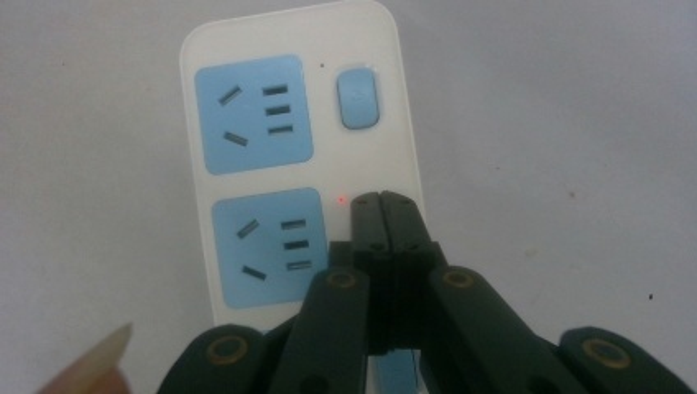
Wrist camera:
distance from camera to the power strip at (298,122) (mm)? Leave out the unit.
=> 109
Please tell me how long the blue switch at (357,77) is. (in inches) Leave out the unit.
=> 0.7
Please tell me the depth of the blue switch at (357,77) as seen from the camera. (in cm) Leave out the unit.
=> 10.8
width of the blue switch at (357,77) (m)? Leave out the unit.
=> 0.011
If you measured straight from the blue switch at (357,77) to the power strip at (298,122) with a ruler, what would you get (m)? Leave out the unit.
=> 0.022
